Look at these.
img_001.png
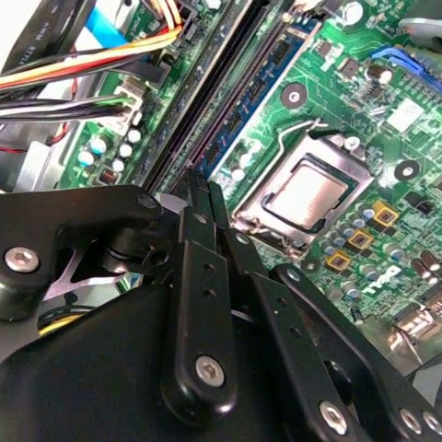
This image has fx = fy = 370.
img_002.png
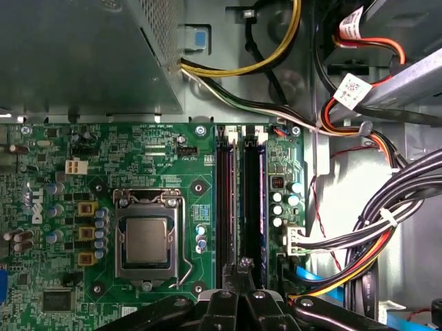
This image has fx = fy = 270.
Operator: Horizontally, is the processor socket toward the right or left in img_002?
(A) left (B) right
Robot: (A)
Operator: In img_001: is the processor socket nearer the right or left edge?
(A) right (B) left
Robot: (A)
